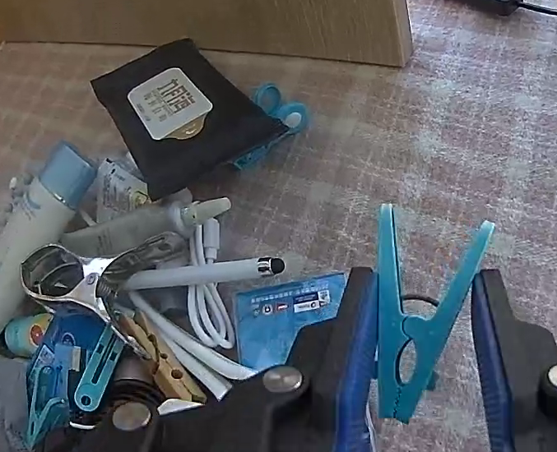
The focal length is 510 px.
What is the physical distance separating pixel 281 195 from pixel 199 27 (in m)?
0.152

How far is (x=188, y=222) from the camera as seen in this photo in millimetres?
244

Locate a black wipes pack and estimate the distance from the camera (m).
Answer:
(185, 117), 0.280 m

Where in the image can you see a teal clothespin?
[424, 327]

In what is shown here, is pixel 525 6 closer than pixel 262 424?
No

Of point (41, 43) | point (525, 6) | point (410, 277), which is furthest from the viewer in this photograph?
point (41, 43)

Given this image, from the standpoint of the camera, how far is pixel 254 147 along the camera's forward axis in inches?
10.23

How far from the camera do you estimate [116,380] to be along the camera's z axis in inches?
9.13

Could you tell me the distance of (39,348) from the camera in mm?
276

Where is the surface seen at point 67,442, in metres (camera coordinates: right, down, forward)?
(-0.110, 0.107, 0.220)

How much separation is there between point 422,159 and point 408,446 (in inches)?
5.42

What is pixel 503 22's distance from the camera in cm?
25.8

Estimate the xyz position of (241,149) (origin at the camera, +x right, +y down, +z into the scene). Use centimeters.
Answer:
(-1.9, -3.8, 25.9)

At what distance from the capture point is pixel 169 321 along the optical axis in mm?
245

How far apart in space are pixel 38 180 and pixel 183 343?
143 mm

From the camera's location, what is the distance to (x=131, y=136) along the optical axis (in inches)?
11.23

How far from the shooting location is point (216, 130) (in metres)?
0.267

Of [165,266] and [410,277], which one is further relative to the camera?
[165,266]

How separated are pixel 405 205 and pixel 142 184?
14.3 cm
